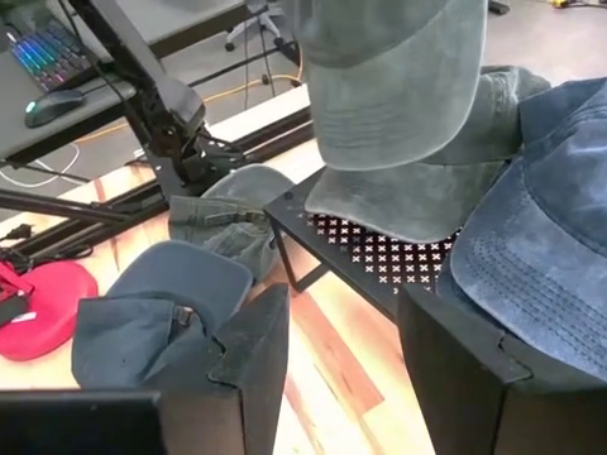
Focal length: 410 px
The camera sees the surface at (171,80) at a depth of 0.588 metres.
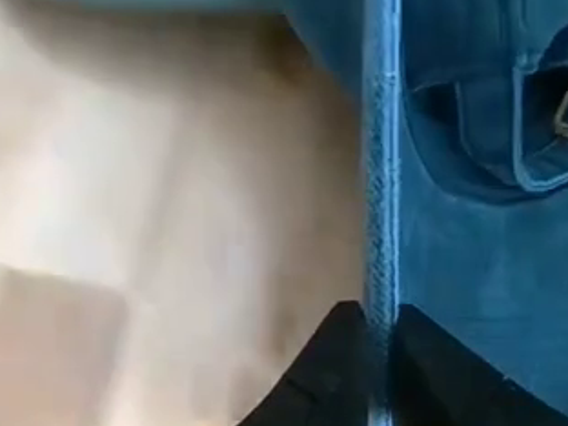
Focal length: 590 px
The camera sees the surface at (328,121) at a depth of 0.214 metres.
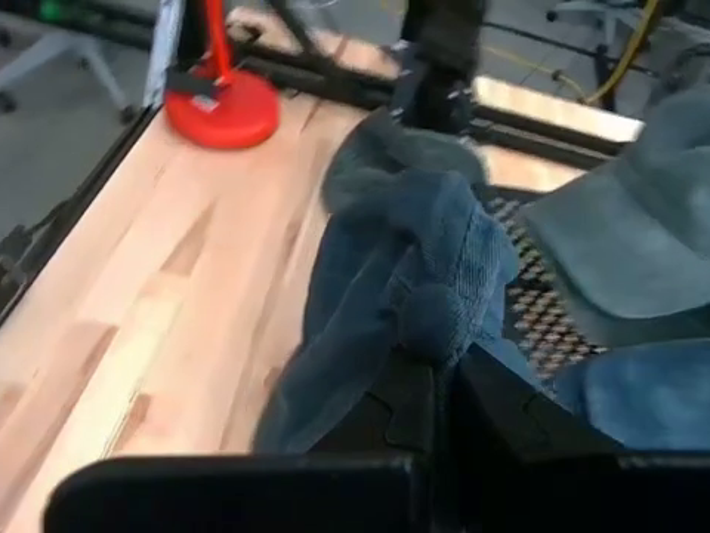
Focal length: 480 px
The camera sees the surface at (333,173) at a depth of 0.600 metres.
